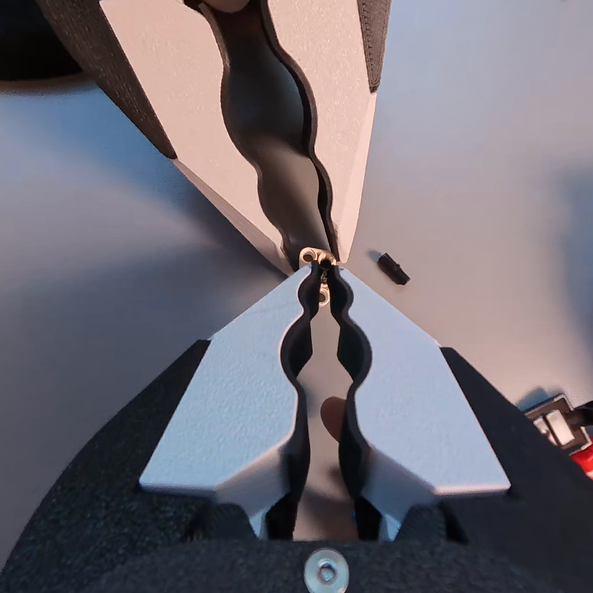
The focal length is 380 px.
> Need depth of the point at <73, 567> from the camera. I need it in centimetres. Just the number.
5.6
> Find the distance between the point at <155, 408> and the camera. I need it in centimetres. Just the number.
8.0
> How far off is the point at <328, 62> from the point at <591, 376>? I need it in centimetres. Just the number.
16.9
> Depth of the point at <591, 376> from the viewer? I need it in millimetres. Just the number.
160
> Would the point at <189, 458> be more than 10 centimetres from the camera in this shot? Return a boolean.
False
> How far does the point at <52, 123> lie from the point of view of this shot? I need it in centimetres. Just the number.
17.8
